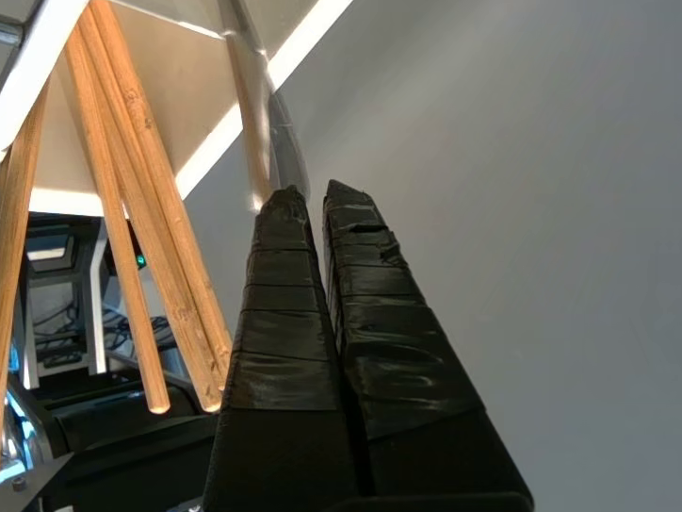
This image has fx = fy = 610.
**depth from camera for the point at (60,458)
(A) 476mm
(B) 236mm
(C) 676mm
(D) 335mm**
A

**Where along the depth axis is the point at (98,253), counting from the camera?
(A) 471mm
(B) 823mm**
B

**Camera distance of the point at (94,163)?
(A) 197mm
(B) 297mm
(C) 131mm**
A

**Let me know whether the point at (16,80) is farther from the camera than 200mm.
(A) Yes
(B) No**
B

